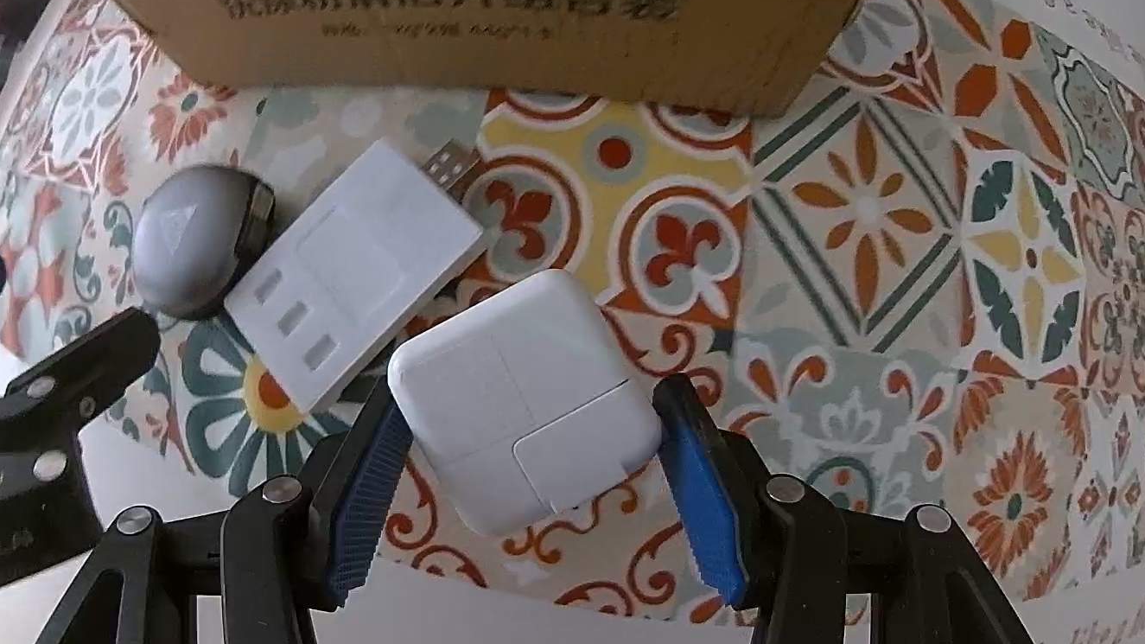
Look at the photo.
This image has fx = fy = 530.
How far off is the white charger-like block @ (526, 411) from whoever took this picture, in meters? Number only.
0.093

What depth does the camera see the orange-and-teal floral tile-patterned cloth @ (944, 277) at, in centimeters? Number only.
14.9

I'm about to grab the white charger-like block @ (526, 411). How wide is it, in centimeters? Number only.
4.1

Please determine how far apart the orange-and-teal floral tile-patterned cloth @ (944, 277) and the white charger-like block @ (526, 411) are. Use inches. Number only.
6.3

